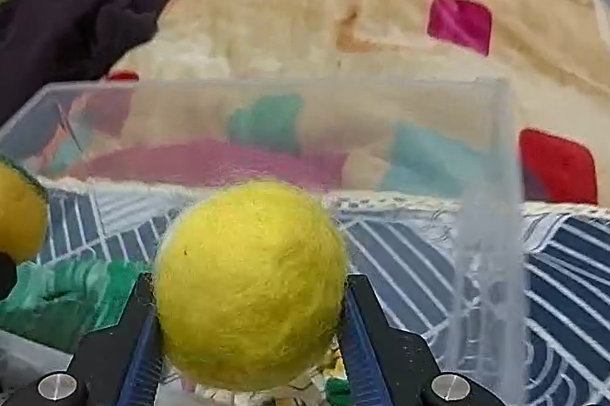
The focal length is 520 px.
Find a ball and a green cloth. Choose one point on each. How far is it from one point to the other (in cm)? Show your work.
Ball: pixel (251, 265), depth ~ 10.5 cm
Green cloth: pixel (57, 303), depth ~ 19.1 cm
Gap across the image ~ 8.5 cm
Depth gap = 19.1 - 10.5 = 8.6 cm
Total distance = sqrt(gap across the image**2 + depth gap**2) = sqrt(8.5**2 + 8.6**2) = 12.1 cm
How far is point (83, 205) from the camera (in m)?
0.313
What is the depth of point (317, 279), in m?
0.107
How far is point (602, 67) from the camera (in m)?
0.537
